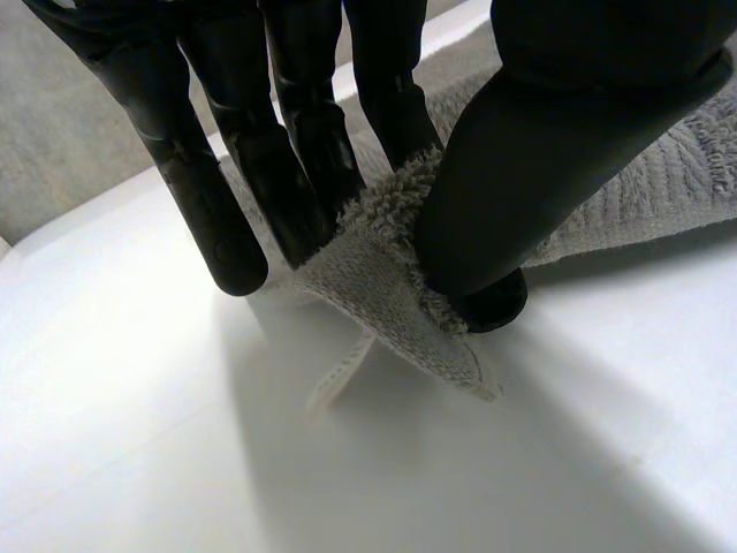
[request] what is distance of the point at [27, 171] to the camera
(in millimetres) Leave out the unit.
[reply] 559
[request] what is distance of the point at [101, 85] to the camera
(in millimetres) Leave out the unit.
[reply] 549
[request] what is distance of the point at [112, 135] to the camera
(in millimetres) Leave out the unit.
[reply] 576
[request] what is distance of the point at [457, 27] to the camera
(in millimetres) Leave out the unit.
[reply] 563
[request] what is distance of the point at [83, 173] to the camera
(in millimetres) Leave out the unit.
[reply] 581
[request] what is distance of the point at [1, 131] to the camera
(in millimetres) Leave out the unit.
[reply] 534
